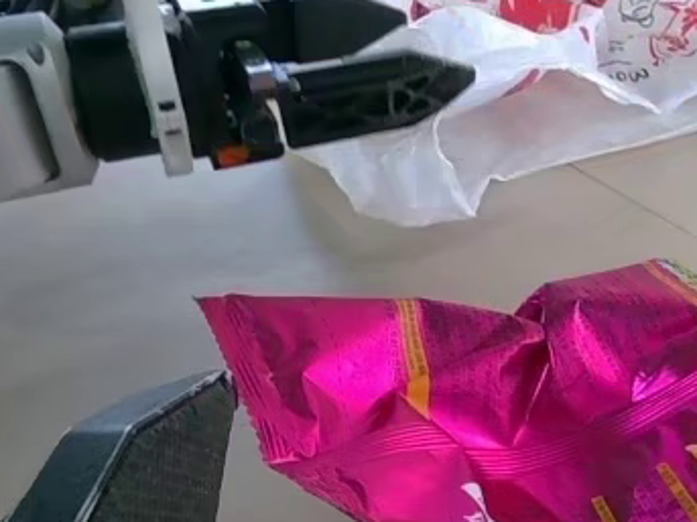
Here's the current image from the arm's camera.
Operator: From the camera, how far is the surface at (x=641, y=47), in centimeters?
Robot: ~45 centimeters
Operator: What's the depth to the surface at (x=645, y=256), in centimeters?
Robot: ~33 centimeters
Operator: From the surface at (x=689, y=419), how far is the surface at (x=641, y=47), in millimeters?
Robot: ~327 millimeters
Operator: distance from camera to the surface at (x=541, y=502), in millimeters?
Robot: ~177 millimeters
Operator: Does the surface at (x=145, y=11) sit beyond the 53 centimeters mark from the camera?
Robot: no
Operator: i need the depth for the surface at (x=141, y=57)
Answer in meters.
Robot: ~0.27 meters
